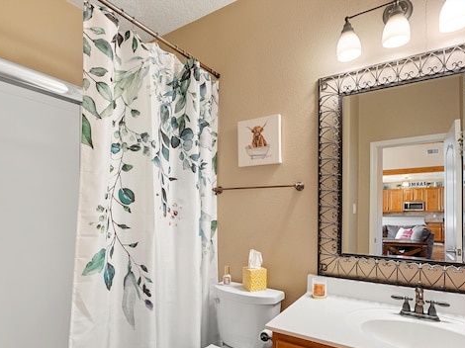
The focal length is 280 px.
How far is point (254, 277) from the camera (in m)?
1.651
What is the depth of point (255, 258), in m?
1.701
